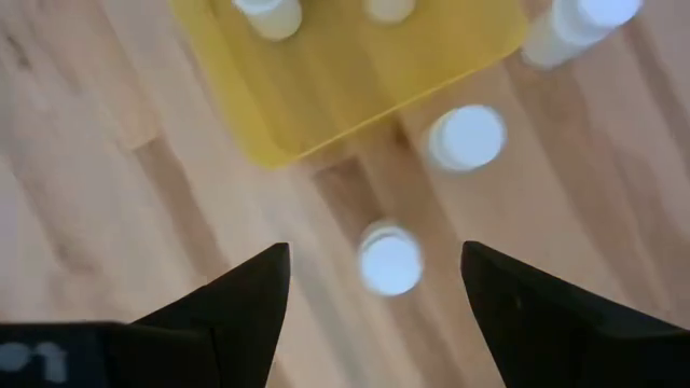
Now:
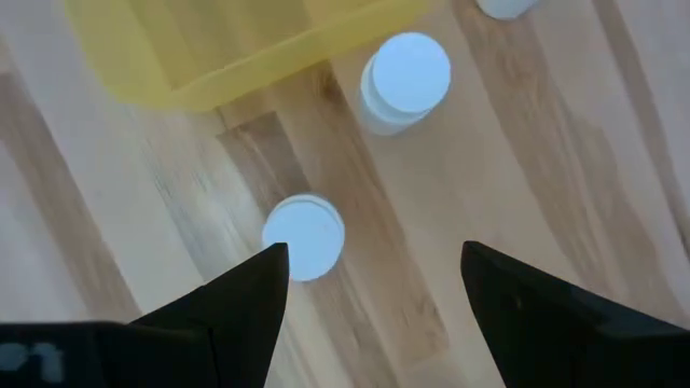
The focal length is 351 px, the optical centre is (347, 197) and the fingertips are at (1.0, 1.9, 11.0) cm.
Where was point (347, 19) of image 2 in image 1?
[421, 99]
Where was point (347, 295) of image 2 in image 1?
[418, 306]
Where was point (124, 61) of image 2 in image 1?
[249, 132]
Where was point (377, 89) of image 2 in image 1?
[444, 147]
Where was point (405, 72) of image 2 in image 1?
[467, 138]
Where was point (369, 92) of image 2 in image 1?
[437, 147]
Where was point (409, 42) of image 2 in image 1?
[468, 116]
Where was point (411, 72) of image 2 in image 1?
[471, 137]
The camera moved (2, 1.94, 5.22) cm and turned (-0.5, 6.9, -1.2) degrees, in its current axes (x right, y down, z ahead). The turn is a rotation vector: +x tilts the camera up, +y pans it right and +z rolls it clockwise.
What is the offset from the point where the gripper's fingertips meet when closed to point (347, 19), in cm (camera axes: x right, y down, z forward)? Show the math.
In image 1: (421, 99)
Lens distortion: small
Without the rotation = (421, 99) rotated by (0.5, -6.9, 1.2) degrees = (380, 99)
Shift in y = 99 - 19 = 80 px
Pixels from centre = 99 - 197 = -98 px
Depth = (focal length × move down - pixels from centre × move ahead) / shift = (351 × 1.94 - (-98) × 5.22) / 80 = (680.94 - (-511.56)) / 80 = 1192.5 / 80 = 14.9 cm
Right of the camera = (x - centre x) × depth / focal length = (347 - 347) × 14.9 / 351 = 0.0 cm
Down from the camera = (y - centre y) × depth / focal length = (19 - 197) × 14.9 / 351 = -7.6 cm
Offset = (right, down, depth) - fingertips = (0.0, -7.6, 14.9) - (1.0, 1.9, 11.0) = (-1.0, -9.5, 3.9) cm
Is that point where the fingertips would close? no
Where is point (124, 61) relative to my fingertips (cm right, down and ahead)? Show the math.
In image 1: (249, 132)
Lens distortion: small
Without the rotation = (249, 132) rotated by (0.5, -6.9, 1.2) degrees = (203, 123)
Shift in x = 203 - 124 = 79 px
Pixels from centre = 203 - 347 = -144 px
Depth = (focal length × move right - pixels from centre × move ahead) / shift = (351 × 2 - (-144) × 5.22) / 79 = (702 - (-751.68)) / 79 = 1453.68 / 79 = 18.4 cm
Right of the camera ≈ -11.9 cm
Down from the camera ≈ -7.2 cm
Offset = (right, down, depth) - fingertips = (-11.9, -7.2, 18.4) - (1.0, 1.9, 11.0) = (-12.9, -9.1, 7.4) cm
Is that point where the fingertips would close? no
